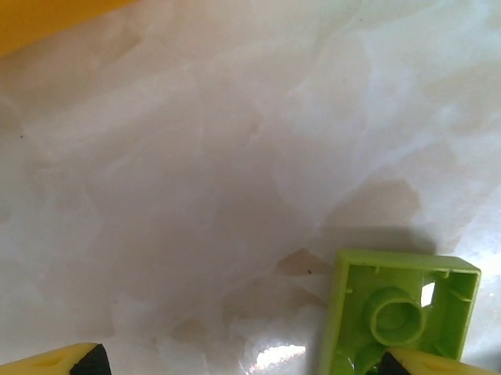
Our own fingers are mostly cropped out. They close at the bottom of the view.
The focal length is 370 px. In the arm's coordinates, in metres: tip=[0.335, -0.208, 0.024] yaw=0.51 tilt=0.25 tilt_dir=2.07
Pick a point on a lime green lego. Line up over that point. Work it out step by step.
Lime green lego: at (380, 312)
Going straight down, the gripper lands at: (242, 341)
Offset right in the picture ~ 0.035 m
Offset up in the picture ~ 0.013 m
Picture right, in the arm's axes = (cos(yaw), sin(yaw)) = (cos(0.51), sin(0.51)) = (0.873, 0.488)
Picture up, in the arm's axes = (-sin(yaw), cos(yaw)) = (-0.488, 0.873)
Move = offset right * picture right + offset up * picture up = 0.035 * (0.873, 0.488) + 0.013 * (-0.488, 0.873) = (0.024, 0.028) m
New position = tip + move = (0.335, -0.208) + (0.024, 0.028) = (0.359, -0.180) m
Length of the move = sqrt(0.024**2 + 0.028**2) = 0.037 m
Lined up before the move (within 0.02 m)? 0.037 >= 0.02, so no
